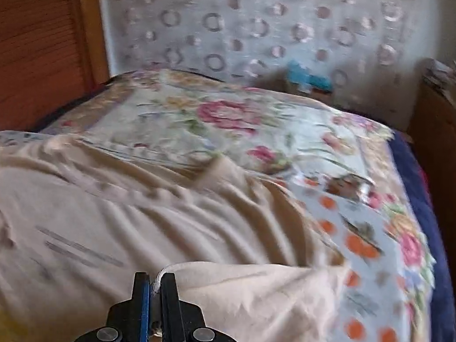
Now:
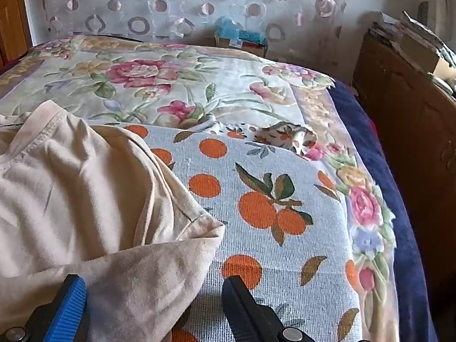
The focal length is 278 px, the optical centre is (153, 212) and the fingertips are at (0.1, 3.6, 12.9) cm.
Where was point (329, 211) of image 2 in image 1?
[392, 251]
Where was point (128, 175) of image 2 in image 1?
[286, 216]
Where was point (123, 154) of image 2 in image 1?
[281, 202]
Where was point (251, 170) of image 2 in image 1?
[348, 218]
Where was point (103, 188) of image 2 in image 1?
[275, 222]
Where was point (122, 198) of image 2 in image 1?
[287, 230]
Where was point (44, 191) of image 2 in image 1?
[234, 218]
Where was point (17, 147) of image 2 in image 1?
[203, 185]
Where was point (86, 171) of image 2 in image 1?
[263, 211]
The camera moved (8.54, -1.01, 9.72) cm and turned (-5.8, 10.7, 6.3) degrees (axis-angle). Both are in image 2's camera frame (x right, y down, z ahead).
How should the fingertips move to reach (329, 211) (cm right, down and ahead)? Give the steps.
In image 1: (392, 251)
Lens distortion: too large to triangulate
Depth by eye ≈ 14.3 cm
Right of the camera ≈ 10.7 cm
Down from the camera ≈ -0.1 cm
Offset = (right, down, depth) - fingertips = (10.7, -0.1, 14.3) - (0.1, 3.6, 12.9) = (10.6, -3.7, 1.4) cm
Between the fingers? no
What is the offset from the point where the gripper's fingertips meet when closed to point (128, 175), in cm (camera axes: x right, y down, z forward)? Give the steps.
In image 1: (286, 216)
Lens distortion: too large to triangulate
Depth by eye ≈ 14.4 cm
Right of the camera = (x - centre x) × depth / focal length = (128 - 153) × 14.4 / 278 = -1.3 cm
Down from the camera = (y - centre y) × depth / focal length = (175 - 212) × 14.4 / 278 = -1.9 cm
Offset = (right, down, depth) - fingertips = (-1.3, -1.9, 14.4) - (0.1, 3.6, 12.9) = (-1.4, -5.5, 1.5) cm
Between the fingers? no
